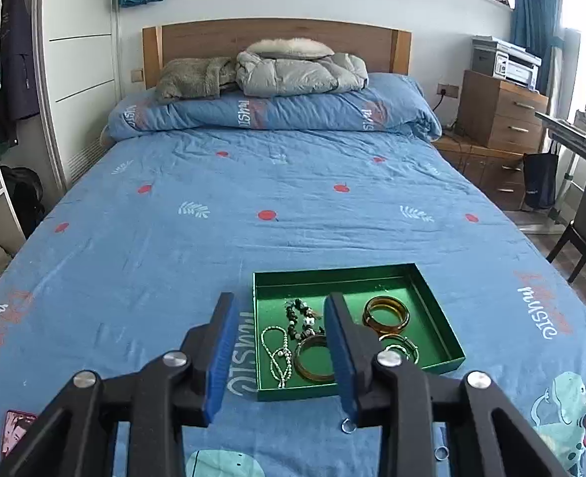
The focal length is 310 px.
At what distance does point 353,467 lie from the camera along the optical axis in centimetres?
29.0

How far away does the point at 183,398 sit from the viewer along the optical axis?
0.070 m

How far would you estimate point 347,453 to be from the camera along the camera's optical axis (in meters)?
0.306

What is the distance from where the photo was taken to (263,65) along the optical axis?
3.815ft

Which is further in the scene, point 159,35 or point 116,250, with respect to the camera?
point 159,35

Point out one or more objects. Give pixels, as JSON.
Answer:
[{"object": "dark beaded bracelet", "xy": [299, 317]}]

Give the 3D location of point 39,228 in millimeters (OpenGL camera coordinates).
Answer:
(-713, 15, -654)

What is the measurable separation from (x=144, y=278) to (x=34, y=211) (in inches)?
45.00

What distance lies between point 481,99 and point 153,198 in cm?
185.2

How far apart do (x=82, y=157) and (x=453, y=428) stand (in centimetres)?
171.5

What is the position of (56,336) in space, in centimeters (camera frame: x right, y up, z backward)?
(-40.0, -17.5, -39.3)

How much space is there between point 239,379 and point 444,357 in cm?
30.7

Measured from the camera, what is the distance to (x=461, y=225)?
2.382ft

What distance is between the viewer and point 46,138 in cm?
100.7

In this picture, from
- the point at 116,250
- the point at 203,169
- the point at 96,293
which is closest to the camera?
the point at 96,293

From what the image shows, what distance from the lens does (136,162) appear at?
3.183 ft

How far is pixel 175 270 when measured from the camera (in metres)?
0.549

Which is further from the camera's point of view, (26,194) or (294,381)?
(26,194)
